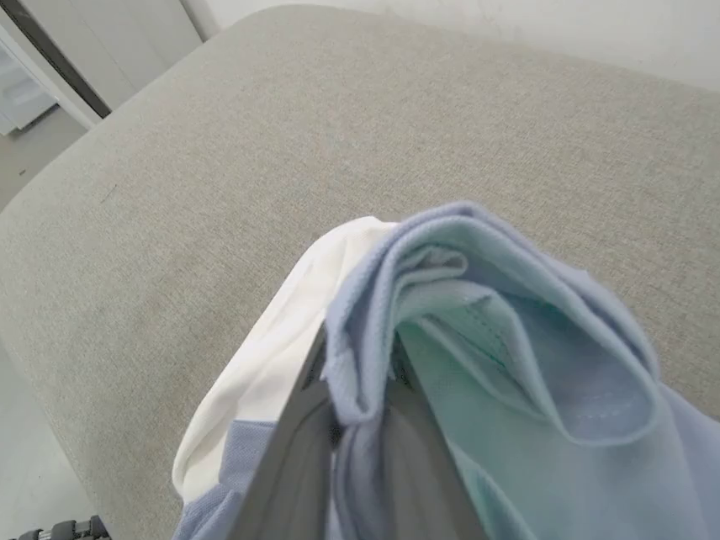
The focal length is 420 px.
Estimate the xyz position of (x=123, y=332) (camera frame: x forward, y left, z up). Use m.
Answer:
(0.292, 0.168, -0.045)

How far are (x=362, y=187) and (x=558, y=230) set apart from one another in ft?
0.428

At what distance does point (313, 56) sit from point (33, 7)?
82.7 cm

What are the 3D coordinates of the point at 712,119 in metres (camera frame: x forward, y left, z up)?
(0.282, -0.246, 0.105)

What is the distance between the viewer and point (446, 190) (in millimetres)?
277

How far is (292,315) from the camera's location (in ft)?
0.804

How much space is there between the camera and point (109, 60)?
3.211 ft

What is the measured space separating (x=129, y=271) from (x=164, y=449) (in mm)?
147

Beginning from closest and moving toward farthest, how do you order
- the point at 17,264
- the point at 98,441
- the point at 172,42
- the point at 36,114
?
1. the point at 98,441
2. the point at 17,264
3. the point at 172,42
4. the point at 36,114

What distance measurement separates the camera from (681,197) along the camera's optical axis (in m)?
0.241

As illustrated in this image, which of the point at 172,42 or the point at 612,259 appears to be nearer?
the point at 612,259

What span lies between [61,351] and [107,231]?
105mm

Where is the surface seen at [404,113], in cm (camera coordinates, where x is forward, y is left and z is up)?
(33.8, -3.5, 12.7)

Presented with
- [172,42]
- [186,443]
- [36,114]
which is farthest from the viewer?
[36,114]

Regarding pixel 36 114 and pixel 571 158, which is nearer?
pixel 571 158

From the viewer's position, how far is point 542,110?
1.027 feet

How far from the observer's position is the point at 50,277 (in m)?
0.356

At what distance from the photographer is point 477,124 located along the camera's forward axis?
0.313 m

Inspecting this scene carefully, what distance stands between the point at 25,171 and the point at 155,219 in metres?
1.924

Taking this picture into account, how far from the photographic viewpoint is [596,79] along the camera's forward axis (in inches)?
13.18

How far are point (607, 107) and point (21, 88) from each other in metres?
2.462

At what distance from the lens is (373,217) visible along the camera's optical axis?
0.275 m
